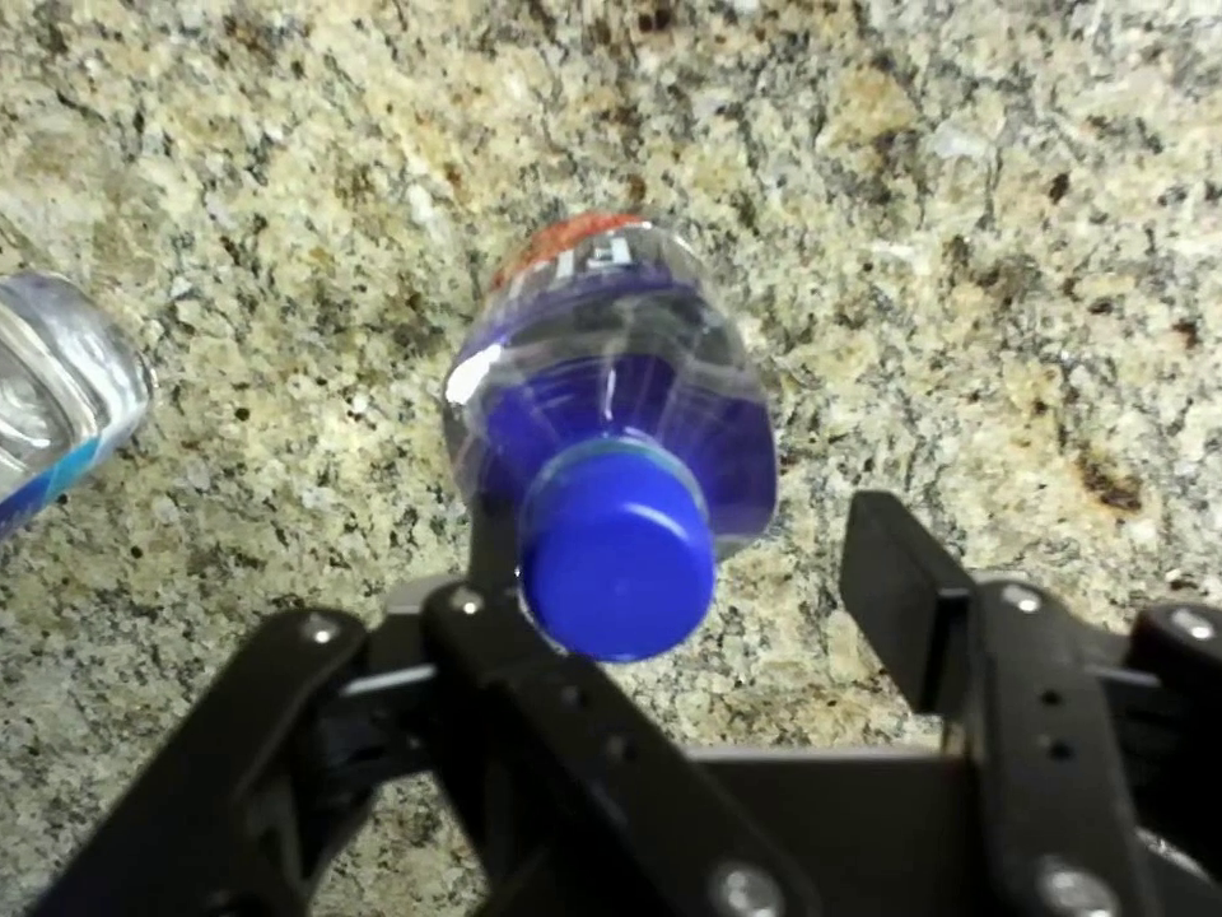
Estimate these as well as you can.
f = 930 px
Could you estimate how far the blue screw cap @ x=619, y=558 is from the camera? about 136mm
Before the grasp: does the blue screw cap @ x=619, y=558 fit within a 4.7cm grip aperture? yes
